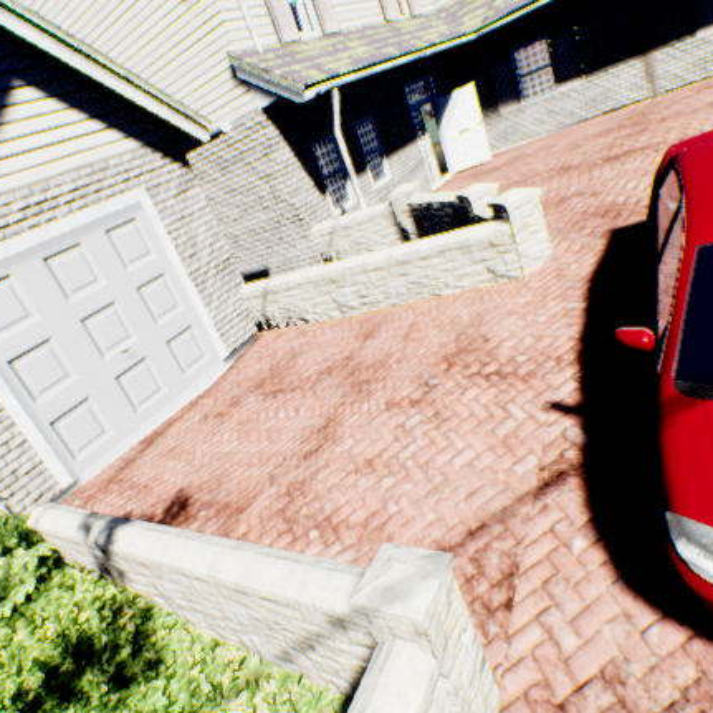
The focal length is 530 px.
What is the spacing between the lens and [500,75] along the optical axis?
57.0 feet

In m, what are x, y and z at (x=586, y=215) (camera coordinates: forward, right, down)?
(8.02, 3.20, -1.96)

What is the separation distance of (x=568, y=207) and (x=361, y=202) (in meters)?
3.96

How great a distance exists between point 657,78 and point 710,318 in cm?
1545

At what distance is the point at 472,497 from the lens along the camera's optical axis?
186 inches

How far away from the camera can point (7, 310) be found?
20.2 ft

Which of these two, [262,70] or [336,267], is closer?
[336,267]

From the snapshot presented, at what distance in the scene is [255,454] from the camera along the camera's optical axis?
6366 millimetres

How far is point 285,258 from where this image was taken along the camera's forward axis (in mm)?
11820

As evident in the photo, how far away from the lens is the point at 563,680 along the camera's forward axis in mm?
3412

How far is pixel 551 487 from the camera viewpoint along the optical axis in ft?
14.9

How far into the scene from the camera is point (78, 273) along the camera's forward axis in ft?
22.9

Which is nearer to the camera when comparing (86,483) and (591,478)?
(591,478)

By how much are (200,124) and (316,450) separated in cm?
563

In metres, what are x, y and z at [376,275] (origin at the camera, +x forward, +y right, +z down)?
(7.93, 0.26, -1.17)

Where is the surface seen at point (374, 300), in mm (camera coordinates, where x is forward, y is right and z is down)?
(8168, 241, -833)

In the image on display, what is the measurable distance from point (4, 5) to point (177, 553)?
6515mm

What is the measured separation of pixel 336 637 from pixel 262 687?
48.2 inches

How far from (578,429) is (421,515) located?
1579 millimetres

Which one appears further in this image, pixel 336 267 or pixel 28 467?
pixel 336 267

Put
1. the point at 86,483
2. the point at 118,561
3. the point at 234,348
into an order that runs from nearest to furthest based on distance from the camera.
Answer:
the point at 118,561
the point at 86,483
the point at 234,348

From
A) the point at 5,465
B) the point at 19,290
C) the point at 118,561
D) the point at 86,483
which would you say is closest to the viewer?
the point at 118,561

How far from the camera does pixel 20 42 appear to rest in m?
6.47
